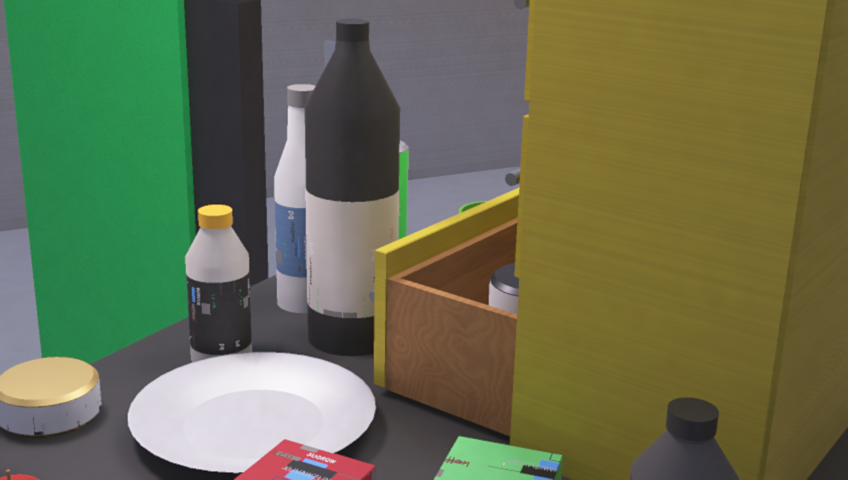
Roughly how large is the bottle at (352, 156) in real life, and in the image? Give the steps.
Physical span ≈ 31.5 cm
Endpoints: (352, 19), (352, 355)
Apparent span = 355 − 19 = 336 px
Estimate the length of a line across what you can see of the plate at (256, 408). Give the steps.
Physical span ≈ 20.1 cm
Endpoints: (133, 434), (366, 385)
Apparent span = √((366 − 133)² + (434 − 385)²) = 238 px
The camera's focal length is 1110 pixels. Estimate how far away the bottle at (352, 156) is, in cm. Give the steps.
Depth = focal length × physical span / apparent span = 1110 × 31.5 / 336 = 104.1 cm
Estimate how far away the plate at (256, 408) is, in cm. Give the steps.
Depth = focal length × physical span / apparent span = 1110 × 20.1 / 238 = 93.7 cm
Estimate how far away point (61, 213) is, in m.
2.42
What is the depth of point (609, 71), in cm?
75.6
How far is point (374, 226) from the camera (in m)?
1.02
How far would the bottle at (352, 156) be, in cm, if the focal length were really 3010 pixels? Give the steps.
Depth = focal length × physical span / apparent span = 3010 × 31.5 / 336 = 282.2 cm
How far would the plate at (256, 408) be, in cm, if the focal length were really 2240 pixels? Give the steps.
Depth = focal length × physical span / apparent span = 2240 × 20.1 / 238 = 189.2 cm
